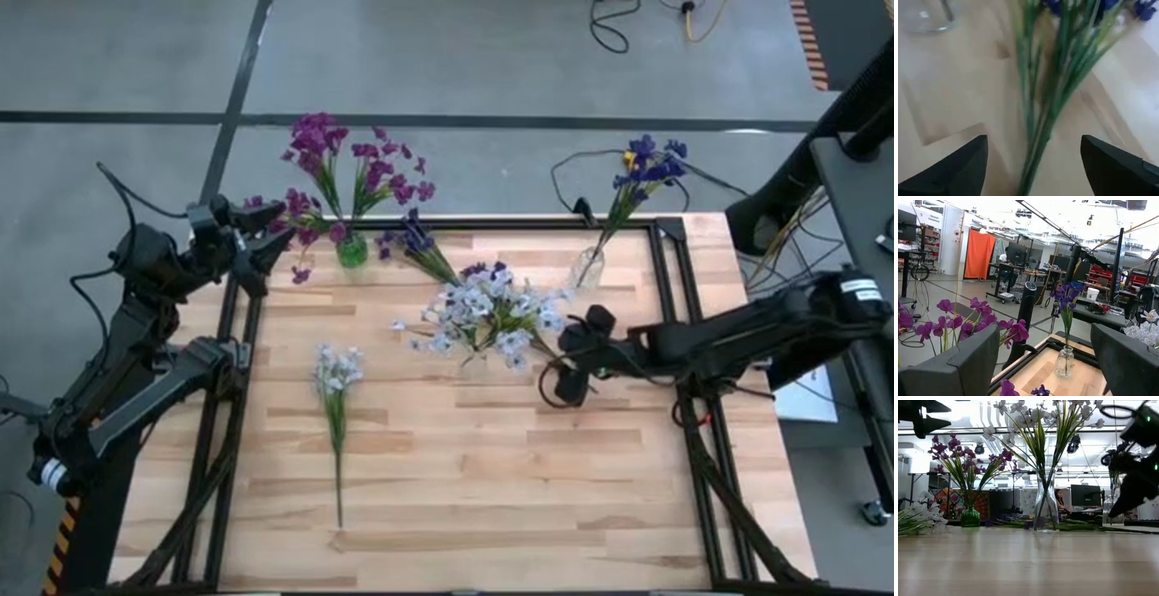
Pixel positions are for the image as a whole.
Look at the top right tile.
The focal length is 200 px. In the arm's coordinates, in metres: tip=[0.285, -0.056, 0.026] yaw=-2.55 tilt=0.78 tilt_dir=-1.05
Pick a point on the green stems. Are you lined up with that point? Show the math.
Green stems: at (1039, 125)
Spot straight below the gripper: (1031, 158)
Offset right in the image ≈ 0.006 m
Offset up in the image ≈ 0.025 m
Image right, in the arm's axes = (cos(yaw), sin(yaw)) = (cos(-2.55), sin(-2.55)) = (-0.830, -0.558)
Image up, in the arm's axes = (-sin(yaw), cos(yaw)) = (0.558, -0.830)
Move = offset right × image right + offset up × image up = 0.006 × (-0.830, -0.558) + 0.025 × (0.558, -0.830) = (0.009, -0.024) m
New position = tip + move = (0.285, -0.056) + (0.009, -0.024) = (0.294, -0.080) m
Distance to move = √(0.009² + (-0.024)²) = 0.026 m
Lined up (within 0.02 m)? 0.026 ≥ 0.02, so no
